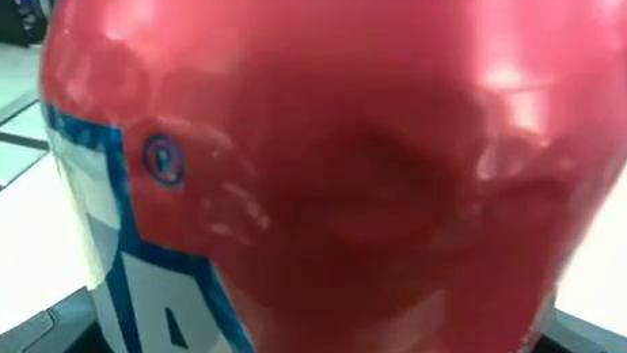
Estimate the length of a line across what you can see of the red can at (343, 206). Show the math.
Actual size ~ 6.6 cm
Edge pixels: (75, 206), (597, 206)
Size in the image = 597 - 75 = 522 px
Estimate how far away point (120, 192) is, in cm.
5.4
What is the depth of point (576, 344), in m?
0.063
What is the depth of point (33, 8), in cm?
304.0
